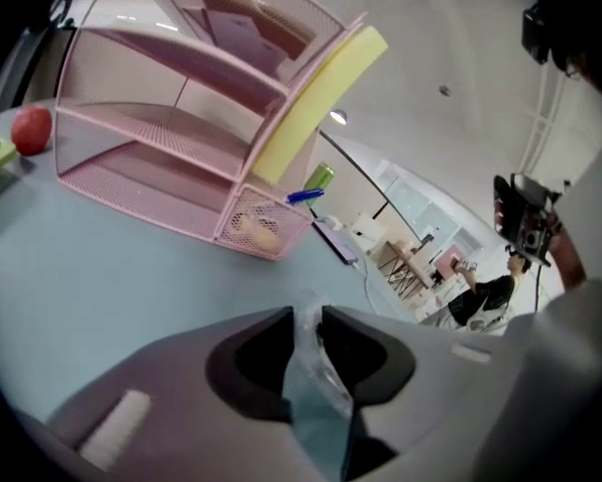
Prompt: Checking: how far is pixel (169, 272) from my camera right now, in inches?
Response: ~4.1 in.

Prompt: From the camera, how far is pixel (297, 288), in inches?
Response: ~7.5 in.

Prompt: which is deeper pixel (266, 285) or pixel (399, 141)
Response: Pixel (399, 141).

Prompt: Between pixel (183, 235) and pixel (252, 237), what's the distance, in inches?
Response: ~3.0 in.

